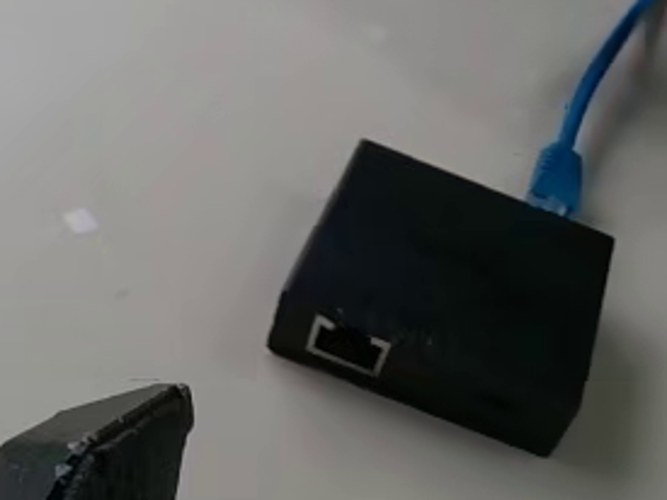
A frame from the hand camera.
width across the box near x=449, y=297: 5.7 centimetres
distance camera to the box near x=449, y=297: 18.0 centimetres
